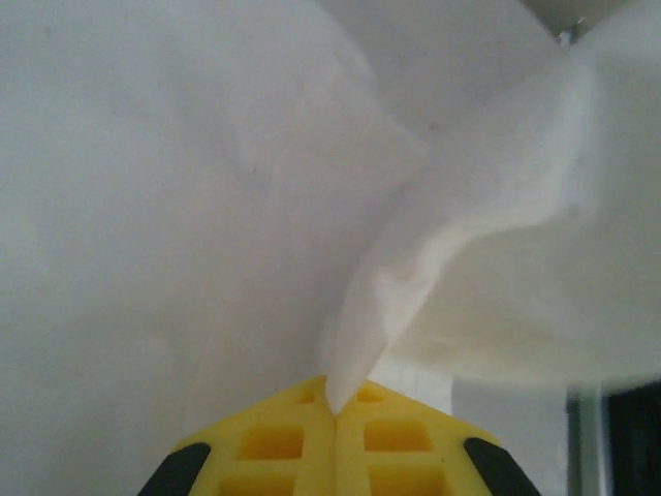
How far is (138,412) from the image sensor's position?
98mm

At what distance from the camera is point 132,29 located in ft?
0.413

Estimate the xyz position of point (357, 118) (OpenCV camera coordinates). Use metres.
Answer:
(0.011, -0.054, 0.171)

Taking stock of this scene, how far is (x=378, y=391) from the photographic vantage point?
82 mm

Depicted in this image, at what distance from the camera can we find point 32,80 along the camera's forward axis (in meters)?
0.107

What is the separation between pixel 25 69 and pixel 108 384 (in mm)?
85

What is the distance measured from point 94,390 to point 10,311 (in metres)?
0.026

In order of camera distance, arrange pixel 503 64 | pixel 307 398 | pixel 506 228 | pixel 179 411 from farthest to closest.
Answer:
1. pixel 503 64
2. pixel 506 228
3. pixel 179 411
4. pixel 307 398

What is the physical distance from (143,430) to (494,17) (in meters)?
0.311

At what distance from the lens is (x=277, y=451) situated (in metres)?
0.072

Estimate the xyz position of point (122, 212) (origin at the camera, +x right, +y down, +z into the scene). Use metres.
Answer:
(-0.056, -0.009, 0.109)

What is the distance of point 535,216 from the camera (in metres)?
0.181

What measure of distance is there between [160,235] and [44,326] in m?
0.035

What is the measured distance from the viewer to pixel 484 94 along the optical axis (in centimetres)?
23.6

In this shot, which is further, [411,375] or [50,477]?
[411,375]

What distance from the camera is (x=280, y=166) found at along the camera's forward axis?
5.58 inches

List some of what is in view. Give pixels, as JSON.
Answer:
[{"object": "shirt", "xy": [444, 269]}]

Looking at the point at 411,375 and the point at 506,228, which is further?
the point at 506,228
